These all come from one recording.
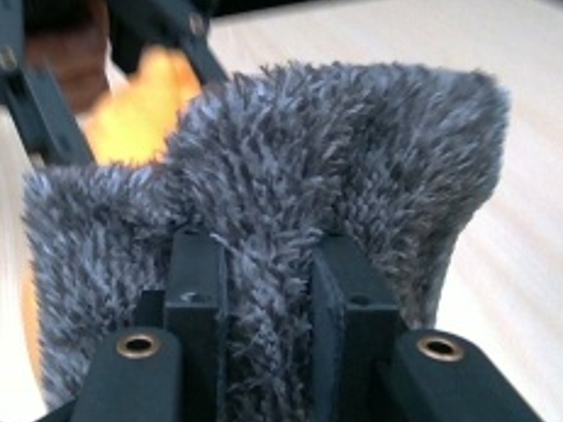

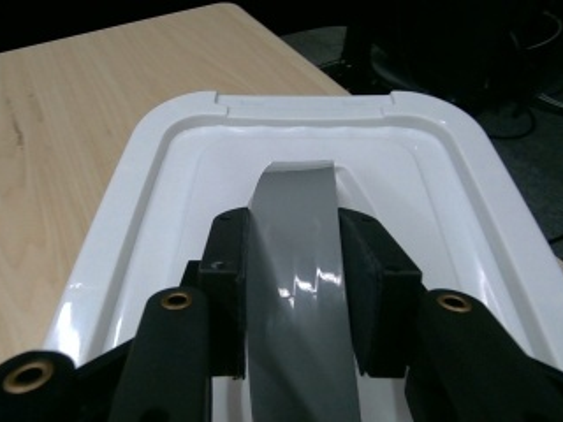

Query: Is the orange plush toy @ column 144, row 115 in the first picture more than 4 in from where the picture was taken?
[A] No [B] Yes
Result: B
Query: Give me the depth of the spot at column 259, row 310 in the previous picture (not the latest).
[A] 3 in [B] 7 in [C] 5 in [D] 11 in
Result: A
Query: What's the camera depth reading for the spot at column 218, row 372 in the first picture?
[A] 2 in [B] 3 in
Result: B
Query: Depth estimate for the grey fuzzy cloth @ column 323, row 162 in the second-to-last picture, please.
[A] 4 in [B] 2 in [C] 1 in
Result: A
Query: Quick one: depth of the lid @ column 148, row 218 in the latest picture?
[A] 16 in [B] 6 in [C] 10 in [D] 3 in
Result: B
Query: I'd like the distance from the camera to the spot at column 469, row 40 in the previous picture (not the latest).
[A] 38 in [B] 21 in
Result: B
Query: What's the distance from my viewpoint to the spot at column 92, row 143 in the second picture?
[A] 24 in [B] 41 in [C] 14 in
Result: C
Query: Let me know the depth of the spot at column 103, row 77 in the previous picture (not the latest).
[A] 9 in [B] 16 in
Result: A
